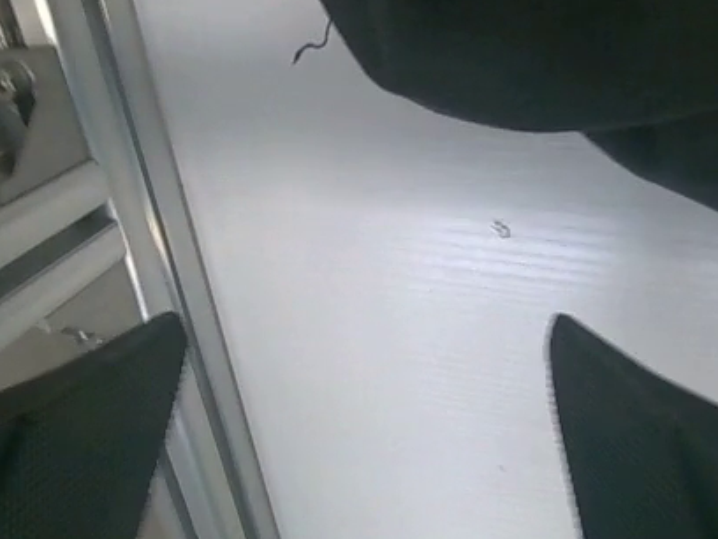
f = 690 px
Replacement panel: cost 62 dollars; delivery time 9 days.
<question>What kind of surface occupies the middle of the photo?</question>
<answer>It is a smooth, pale white surface bordered by a metal frame on the left.</answer>
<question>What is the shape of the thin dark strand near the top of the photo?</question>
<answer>Wavy, like a squiggle</answer>
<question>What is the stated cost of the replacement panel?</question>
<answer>62 dollars</answer>
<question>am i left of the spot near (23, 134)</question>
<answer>no</answer>
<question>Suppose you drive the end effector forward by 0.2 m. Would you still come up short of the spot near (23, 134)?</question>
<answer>no</answer>
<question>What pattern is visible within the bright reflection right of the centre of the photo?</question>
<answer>Faint parallel lines</answer>
